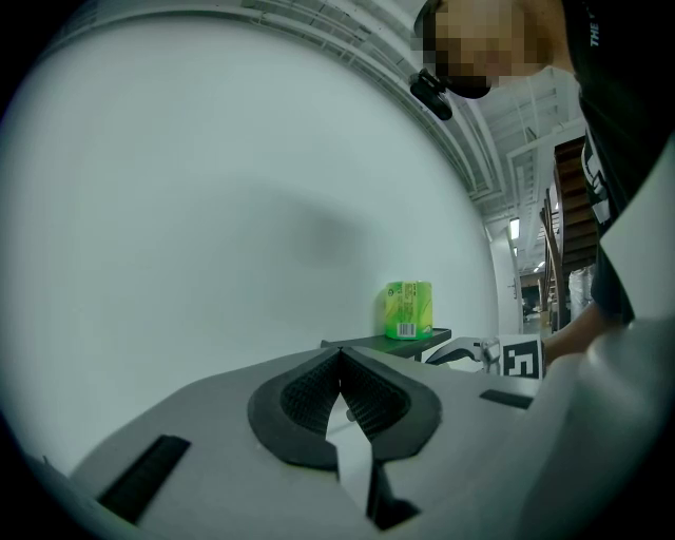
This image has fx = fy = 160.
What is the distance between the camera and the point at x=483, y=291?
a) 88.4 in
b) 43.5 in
b
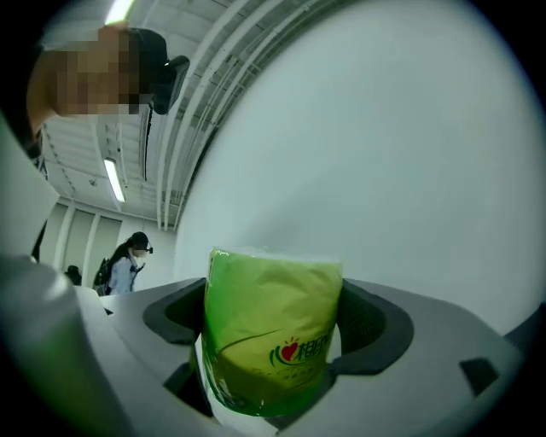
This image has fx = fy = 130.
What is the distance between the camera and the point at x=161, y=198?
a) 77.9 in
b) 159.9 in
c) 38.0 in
a
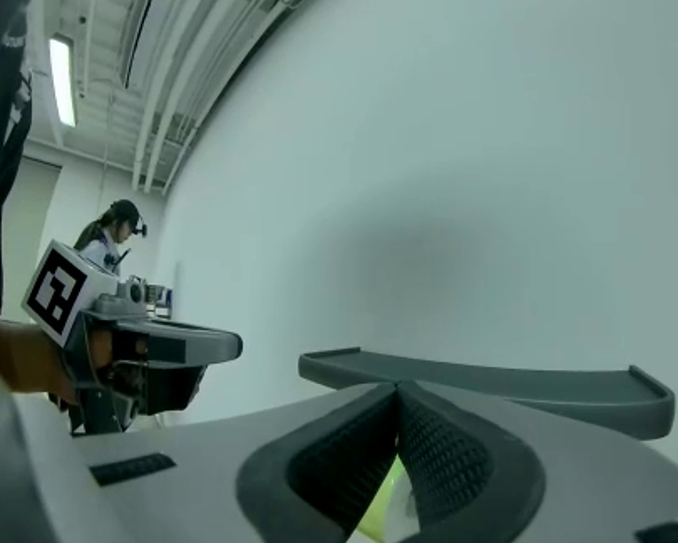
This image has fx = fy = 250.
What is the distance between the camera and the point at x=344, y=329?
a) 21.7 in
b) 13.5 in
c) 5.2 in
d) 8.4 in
b
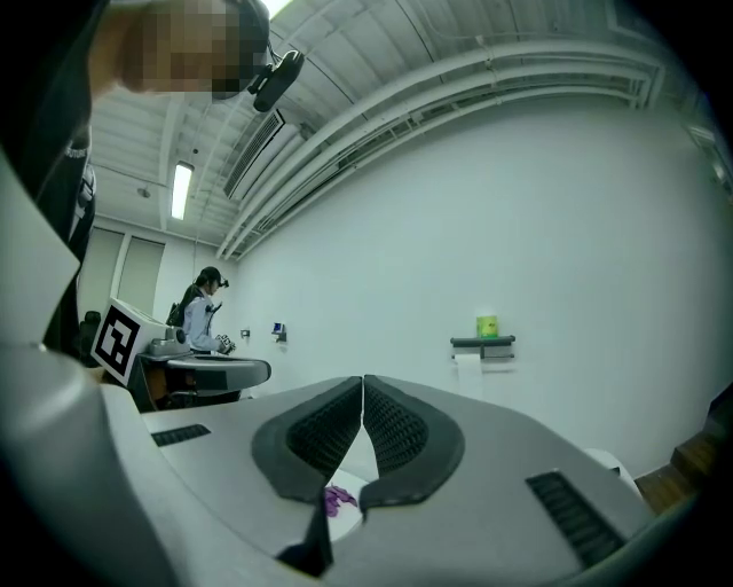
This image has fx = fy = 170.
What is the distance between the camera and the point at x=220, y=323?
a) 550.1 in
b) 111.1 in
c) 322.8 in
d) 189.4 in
b
